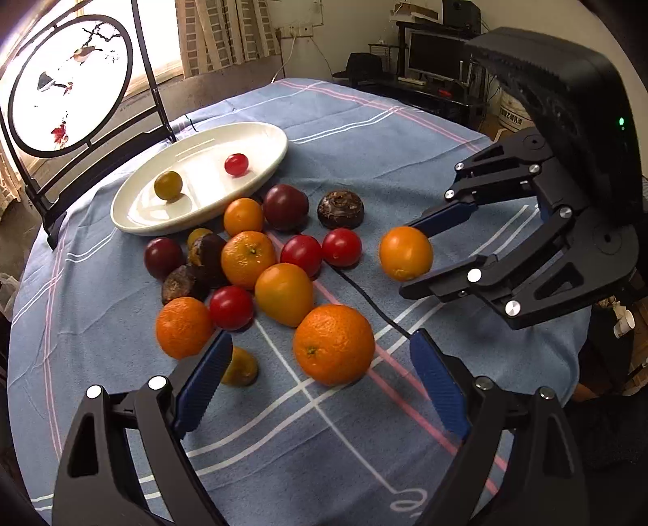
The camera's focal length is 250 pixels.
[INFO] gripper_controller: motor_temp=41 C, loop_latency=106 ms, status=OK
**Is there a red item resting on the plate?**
Yes, a small round red item is resting on the plate.

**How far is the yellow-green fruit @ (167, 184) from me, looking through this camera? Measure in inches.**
9.8

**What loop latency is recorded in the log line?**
106 ms

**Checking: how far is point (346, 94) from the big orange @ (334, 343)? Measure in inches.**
22.3

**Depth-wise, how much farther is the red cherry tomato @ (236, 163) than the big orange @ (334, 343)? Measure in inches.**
5.9

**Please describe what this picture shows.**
Black robotic grippers with blue pads are positioned around a cloth-covered table that holds assorted small round produce and a white plate.

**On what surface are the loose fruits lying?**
They are lying on a table covered with a blue cloth that has white and pink stripes.

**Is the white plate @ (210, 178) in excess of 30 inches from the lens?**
No.

